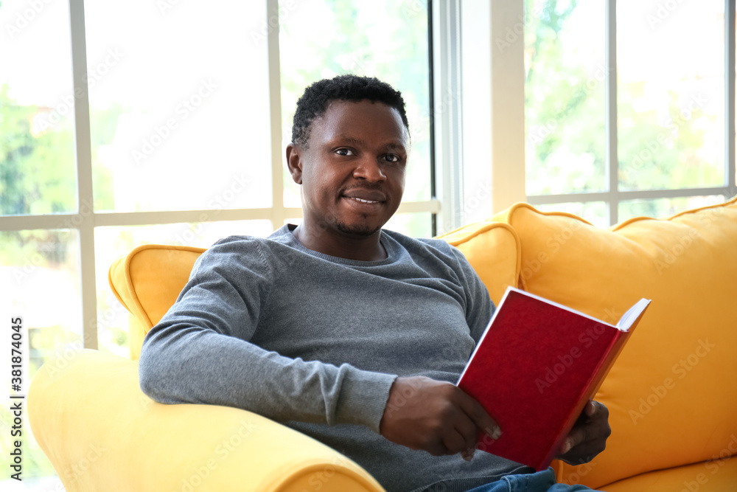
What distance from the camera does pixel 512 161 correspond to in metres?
1.91

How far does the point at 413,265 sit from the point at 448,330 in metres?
0.16

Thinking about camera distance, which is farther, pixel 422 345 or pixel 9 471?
pixel 9 471

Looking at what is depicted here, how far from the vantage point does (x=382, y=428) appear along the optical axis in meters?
0.78

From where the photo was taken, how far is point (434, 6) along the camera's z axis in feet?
6.72

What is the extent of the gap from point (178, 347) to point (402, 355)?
1.29ft

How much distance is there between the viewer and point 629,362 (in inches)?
53.7

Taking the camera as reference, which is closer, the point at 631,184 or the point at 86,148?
the point at 86,148

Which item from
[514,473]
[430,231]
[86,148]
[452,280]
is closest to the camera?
[514,473]

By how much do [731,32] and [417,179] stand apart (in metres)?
1.49

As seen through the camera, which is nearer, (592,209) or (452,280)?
(452,280)

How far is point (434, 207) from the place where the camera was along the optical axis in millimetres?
2066

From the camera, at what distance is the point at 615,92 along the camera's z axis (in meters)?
2.23

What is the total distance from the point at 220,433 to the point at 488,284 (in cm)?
82

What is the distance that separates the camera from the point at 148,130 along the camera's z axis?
5.66 feet

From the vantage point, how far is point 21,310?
5.37 ft

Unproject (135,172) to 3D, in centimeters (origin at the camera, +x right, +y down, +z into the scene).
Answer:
(-64, -20, 172)

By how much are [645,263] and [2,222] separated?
5.14 ft

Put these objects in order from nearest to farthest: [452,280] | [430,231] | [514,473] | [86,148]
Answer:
[514,473] → [452,280] → [86,148] → [430,231]

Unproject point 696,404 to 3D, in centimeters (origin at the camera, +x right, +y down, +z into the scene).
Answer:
(72, 35, 138)

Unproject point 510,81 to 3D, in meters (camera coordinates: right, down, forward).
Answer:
(0.43, -0.49, 1.89)

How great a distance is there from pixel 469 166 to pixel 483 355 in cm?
127

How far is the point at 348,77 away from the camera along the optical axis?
125 centimetres
